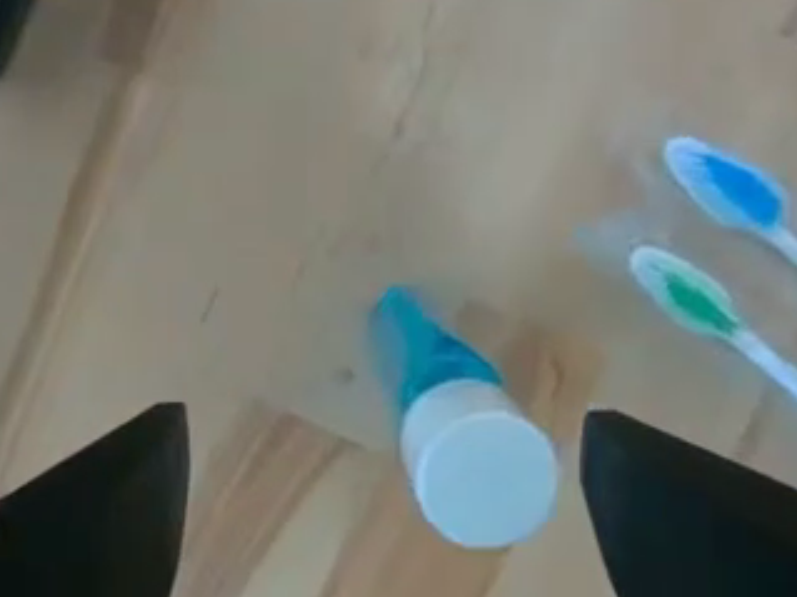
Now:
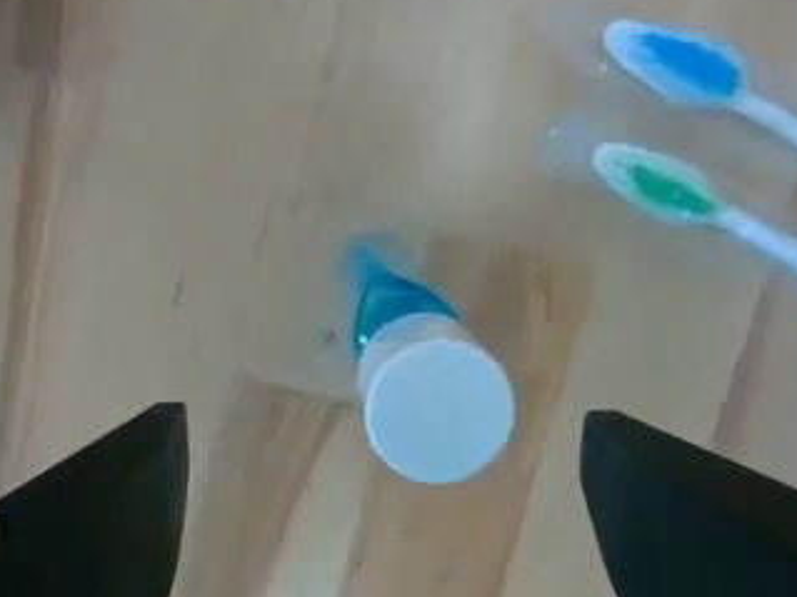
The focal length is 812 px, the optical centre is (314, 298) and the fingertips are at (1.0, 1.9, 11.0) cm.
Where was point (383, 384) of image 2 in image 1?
[443, 446]
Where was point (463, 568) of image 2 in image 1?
out of view
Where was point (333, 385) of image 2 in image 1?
[344, 424]
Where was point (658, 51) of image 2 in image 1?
[713, 172]
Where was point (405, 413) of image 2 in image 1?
[460, 479]
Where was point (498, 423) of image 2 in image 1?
[540, 501]
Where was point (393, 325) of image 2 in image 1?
[449, 387]
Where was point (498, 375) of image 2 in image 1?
[548, 456]
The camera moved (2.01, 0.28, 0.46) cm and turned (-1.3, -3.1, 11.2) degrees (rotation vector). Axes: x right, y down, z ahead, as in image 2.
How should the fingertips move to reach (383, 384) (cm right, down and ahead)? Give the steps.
Same point in image 1: (443, 446)
Lens distortion: small
With the camera's turn undone = (443, 446) rotated by (1.3, 3.1, -11.2) degrees = (512, 396)
Parallax in x = 512 - 383 = 129 px
Pixels from centre = 512 - 314 = 198 px
Depth = (focal length * move right - pixels from centre * move ahead) / parallax = (812 * 2.01 - 198 * 0.46) / 129 = (1632.12 - 91.08) / 129 = 1541.04 / 129 = 11.9 cm
Right of the camera = (x - centre x) * depth / focal length = (383 - 314) * 11.9 / 812 = 1.0 cm
Down from the camera = (y - centre y) * depth / focal length = (384 - 298) * 11.9 / 812 = 1.3 cm
Offset = (right, down, depth) - fingertips = (1.0, 1.3, 11.9) - (1.0, 1.9, 11.0) = (0.0, -0.6, 0.9) cm
Would the fingertips close on that exact spot? maybe
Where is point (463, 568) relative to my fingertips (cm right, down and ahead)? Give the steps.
Same point in image 1: out of view, so can't triangulate
Depth by eye ~ 22.4 cm
Right of the camera = (x - centre x) * depth / focal length = (463 - 314) * 22.4 / 812 = 4.1 cm
Down from the camera = (y - centre y) * depth / focal length = (568 - 298) * 22.4 / 812 = 7.4 cm
Offset = (right, down, depth) - fingertips = (4.1, 7.4, 22.4) - (1.0, 1.9, 11.0) = (3.1, 5.5, 11.4) cm
Would the fingertips close on that exact spot? no
